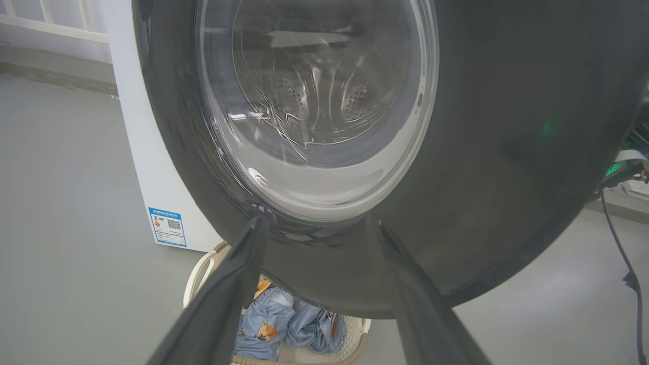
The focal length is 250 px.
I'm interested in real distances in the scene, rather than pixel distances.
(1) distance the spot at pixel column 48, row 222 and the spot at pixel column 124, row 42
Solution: They're about 52.0cm apart.
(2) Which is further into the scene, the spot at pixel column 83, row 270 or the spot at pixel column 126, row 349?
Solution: The spot at pixel column 83, row 270 is the more distant one.
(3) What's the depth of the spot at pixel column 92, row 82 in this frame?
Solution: 106.2cm.
